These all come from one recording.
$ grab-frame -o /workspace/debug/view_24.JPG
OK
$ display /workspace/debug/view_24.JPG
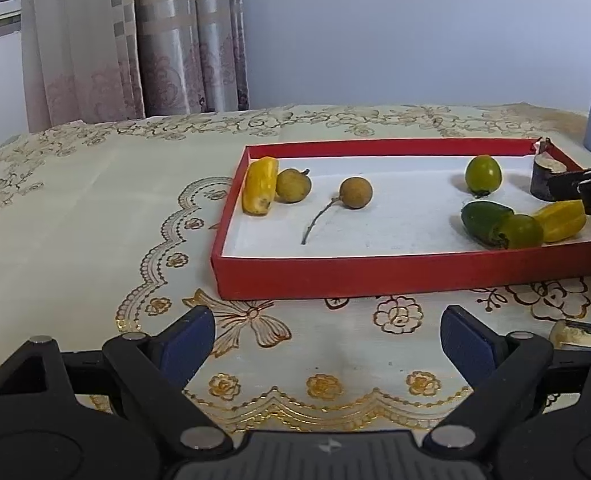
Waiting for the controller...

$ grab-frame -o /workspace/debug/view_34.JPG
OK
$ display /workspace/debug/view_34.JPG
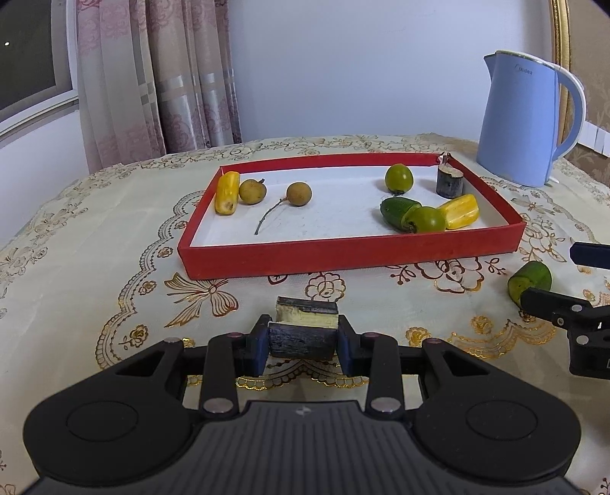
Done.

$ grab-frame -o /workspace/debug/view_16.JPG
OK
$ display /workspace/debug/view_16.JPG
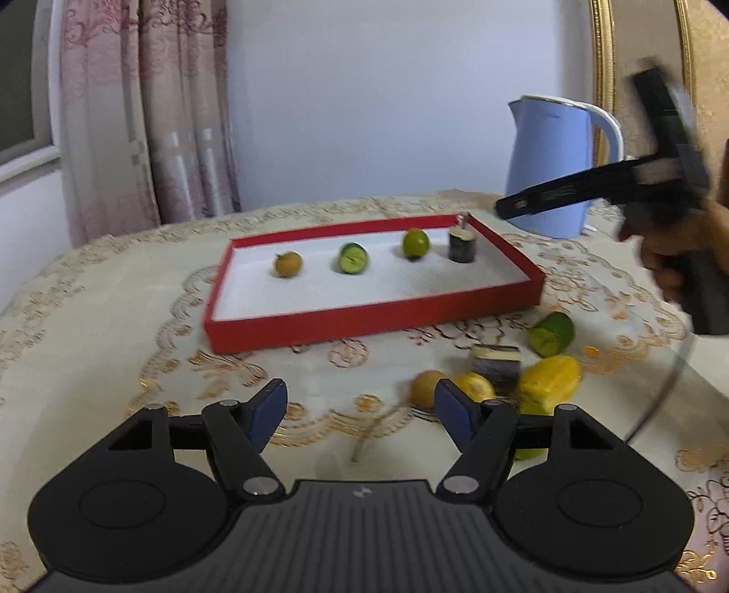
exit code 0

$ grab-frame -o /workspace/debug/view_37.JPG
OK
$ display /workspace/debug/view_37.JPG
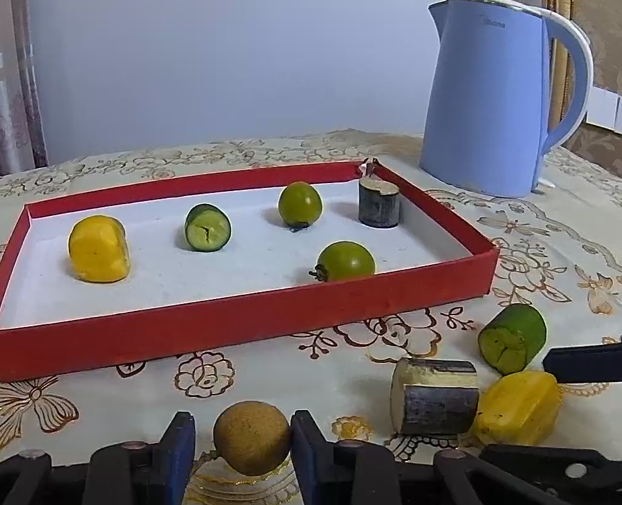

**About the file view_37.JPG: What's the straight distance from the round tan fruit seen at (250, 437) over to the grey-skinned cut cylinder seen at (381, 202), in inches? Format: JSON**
{"answer_in": 10.8}

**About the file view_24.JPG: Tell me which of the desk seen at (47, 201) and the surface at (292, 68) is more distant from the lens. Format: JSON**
{"answer": "surface at (292, 68)"}

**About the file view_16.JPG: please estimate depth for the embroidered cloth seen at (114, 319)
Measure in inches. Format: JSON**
{"answer_in": 12.3}

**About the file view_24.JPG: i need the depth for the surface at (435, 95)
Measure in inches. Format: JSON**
{"answer_in": 44.3}

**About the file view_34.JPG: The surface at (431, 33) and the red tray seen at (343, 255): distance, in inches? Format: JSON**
{"answer_in": 41.4}

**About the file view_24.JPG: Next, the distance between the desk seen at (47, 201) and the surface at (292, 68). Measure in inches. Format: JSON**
{"answer_in": 39.4}

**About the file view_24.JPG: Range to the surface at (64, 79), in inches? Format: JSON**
{"answer_in": 28.9}

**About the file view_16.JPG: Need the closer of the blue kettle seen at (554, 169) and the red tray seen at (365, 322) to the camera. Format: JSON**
{"answer": "red tray"}

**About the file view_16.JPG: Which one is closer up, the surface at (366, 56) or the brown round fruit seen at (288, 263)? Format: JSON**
{"answer": "brown round fruit seen at (288, 263)"}

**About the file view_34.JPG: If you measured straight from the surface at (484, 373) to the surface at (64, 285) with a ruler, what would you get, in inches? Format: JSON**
{"answer_in": 13.8}

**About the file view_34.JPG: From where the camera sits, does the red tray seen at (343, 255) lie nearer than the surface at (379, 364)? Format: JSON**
{"answer": false}

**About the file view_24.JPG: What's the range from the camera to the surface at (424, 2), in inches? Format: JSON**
{"answer_in": 39.1}

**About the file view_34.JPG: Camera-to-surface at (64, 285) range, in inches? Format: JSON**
{"answer_in": 9.0}

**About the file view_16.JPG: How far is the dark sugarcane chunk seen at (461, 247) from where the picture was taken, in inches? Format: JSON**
{"answer_in": 15.2}

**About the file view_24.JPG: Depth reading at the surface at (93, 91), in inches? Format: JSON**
{"answer_in": 29.7}

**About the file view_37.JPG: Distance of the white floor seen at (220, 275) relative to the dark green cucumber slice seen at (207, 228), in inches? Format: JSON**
{"answer_in": 1.6}

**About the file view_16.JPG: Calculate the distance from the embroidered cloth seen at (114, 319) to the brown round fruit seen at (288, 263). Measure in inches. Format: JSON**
{"answer_in": 8.5}

